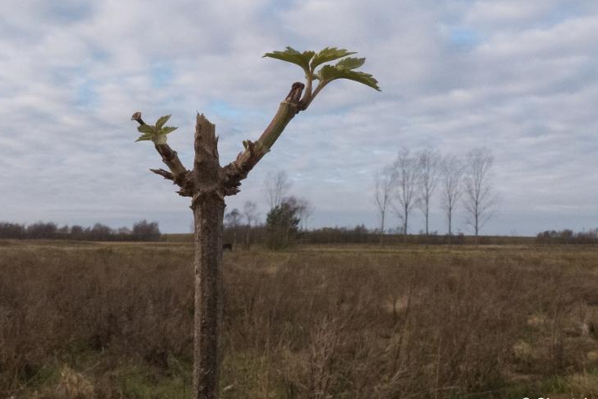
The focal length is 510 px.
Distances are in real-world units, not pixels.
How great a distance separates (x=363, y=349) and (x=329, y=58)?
2.96 metres

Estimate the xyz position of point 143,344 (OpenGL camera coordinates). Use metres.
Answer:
(-1.59, -1.48, -5.24)

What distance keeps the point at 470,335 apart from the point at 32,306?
183 inches

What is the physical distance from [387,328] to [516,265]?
32.4 ft

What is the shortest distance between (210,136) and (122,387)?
399 cm

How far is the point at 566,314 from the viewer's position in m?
7.02

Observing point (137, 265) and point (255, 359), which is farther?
point (137, 265)

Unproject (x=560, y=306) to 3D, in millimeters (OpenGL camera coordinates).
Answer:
(3690, -1518, -7200)

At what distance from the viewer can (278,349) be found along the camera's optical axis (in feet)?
13.5

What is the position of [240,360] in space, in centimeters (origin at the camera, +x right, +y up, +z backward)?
(-54, -149, -472)

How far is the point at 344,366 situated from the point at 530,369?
2.70 metres

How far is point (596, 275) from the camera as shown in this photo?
1339cm

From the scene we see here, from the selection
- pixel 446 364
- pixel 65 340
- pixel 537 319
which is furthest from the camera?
pixel 537 319

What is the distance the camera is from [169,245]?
128ft

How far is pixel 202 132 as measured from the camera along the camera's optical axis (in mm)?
1074

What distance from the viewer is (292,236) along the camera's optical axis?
116ft

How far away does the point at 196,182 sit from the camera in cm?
110

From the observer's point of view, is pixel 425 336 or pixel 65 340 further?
pixel 65 340

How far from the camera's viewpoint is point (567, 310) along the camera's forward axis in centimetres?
717

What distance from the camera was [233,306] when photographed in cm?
711

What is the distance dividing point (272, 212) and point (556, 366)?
3347cm

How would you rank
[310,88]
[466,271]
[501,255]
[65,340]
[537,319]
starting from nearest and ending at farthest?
[310,88], [65,340], [537,319], [466,271], [501,255]

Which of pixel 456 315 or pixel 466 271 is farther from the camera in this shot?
pixel 466 271
